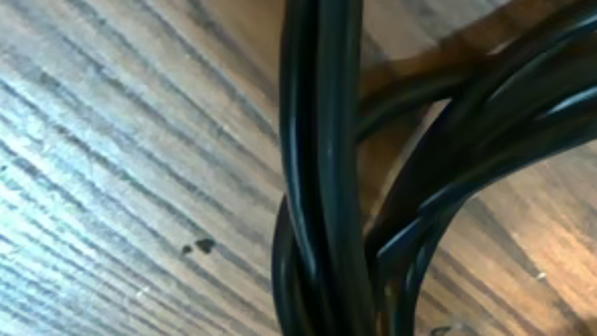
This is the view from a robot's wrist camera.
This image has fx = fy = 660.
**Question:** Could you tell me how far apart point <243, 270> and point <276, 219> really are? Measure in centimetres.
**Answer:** 1.3 centimetres

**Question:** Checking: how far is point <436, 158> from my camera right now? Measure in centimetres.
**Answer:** 9.8 centimetres

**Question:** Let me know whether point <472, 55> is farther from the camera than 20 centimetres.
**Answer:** nope

